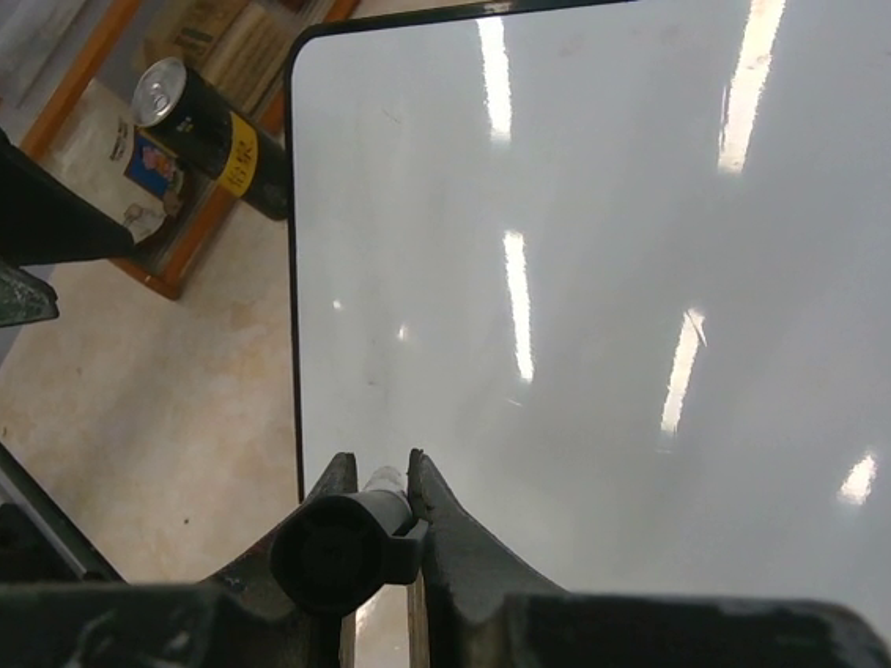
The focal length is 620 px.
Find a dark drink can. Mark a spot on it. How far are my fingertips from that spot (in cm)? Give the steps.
Where the fingertips would meet: pixel (387, 467), depth ≈ 14.9 cm
Dark drink can: pixel (177, 106), depth ≈ 41.6 cm
Ahead = object depth − fingertip depth = 41.6 − 14.9 = 26.7 cm
Right of the fingertips ≈ -15.0 cm
Down from the fingertips ≈ -20.8 cm
Total distance = √(ahead² + right² + down²) = √(26.7² + (-15.0)² + (-20.8)²) = 37.0 cm
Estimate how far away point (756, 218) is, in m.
0.21
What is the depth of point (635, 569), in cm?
27.3
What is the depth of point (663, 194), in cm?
22.4
